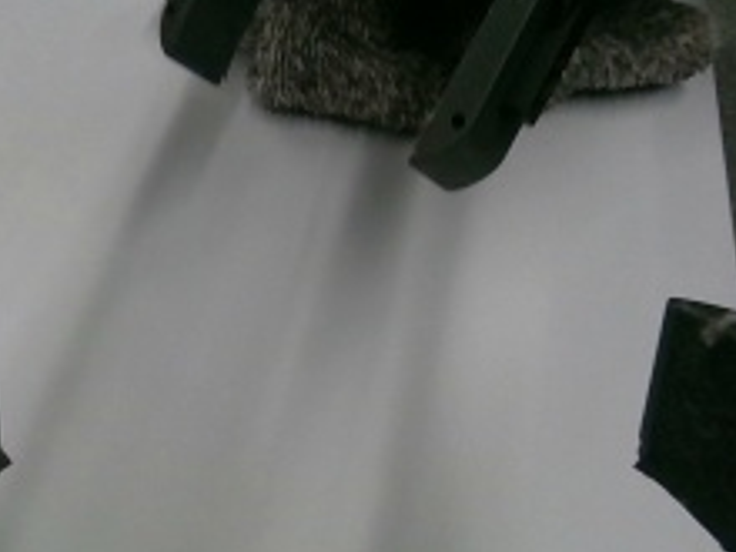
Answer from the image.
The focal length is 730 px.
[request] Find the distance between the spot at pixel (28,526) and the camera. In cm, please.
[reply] 18.1 cm.
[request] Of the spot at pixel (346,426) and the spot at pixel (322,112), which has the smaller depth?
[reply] The spot at pixel (346,426).
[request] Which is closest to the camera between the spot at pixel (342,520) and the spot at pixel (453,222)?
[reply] The spot at pixel (342,520).
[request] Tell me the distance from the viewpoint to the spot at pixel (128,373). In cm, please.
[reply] 20.8 cm.
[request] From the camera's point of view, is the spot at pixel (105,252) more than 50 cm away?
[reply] No.
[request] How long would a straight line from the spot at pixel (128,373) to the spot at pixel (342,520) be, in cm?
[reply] 7.5 cm.
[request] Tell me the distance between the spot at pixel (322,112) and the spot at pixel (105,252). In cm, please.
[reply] 9.5 cm.
